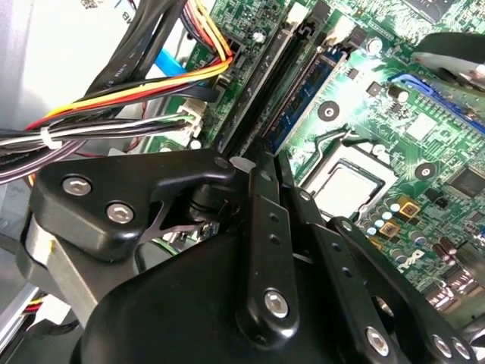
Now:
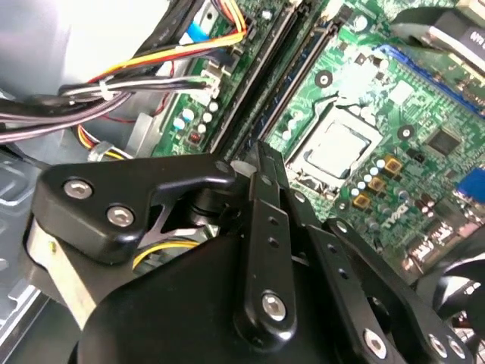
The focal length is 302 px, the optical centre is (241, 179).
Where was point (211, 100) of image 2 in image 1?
[192, 139]
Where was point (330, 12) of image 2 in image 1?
[338, 35]
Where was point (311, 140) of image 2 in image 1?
[314, 181]
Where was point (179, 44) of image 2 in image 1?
[145, 79]
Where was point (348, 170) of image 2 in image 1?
[357, 213]
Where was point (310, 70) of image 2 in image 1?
[312, 101]
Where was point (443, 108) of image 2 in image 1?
[471, 144]
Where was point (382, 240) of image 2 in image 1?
hidden
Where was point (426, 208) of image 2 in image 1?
[447, 256]
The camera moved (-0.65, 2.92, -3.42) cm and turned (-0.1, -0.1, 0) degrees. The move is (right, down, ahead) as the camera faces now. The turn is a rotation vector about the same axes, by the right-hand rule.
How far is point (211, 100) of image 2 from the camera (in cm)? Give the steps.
In image 1: (192, 139)
Lens distortion: small
Without the rotation = (192, 139) rotated by (0.1, 0.1, 0) degrees = (193, 138)
Disparity in y = 138 − 100 = 38 px
Pixels from centre = 138 − 179 = -41 px
Depth = (focal length × move down − pixels from centre × move ahead) ÷ disparity = (302 × 2.92 − (-41) × (-3.42)) ÷ 38 = (881.84 − 140.22) ÷ 38 = 741.62 ÷ 38 = 19.5 cm
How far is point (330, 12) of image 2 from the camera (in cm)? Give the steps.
In image 1: (338, 35)
Lens distortion: small
Without the rotation = (338, 35) rotated by (0.1, 0.1, 0) degrees = (339, 34)
Disparity in y = 34 − 12 = 22 px
Pixels from centre = 34 − 179 = -145 px
Depth = (focal length × move down − pixels from centre × move ahead) ÷ disparity = (302 × 2.92 − (-145) × (-3.42)) ÷ 22 = (881.84 − 495.9) ÷ 22 = 385.94 ÷ 22 = 17.5 cm
